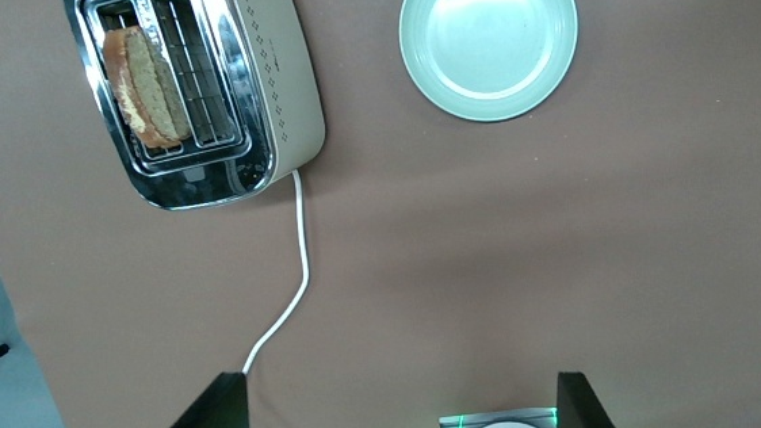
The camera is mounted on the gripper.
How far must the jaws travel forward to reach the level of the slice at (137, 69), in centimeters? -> Around 28.1 centimeters forward.
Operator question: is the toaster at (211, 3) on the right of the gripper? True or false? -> False.
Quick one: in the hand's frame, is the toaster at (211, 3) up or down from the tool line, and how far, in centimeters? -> Move 19.2 centimeters up.
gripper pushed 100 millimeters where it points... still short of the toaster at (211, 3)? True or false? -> True.
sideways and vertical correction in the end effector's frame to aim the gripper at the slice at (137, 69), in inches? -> Shift 9.4 inches left and 5.3 inches up.
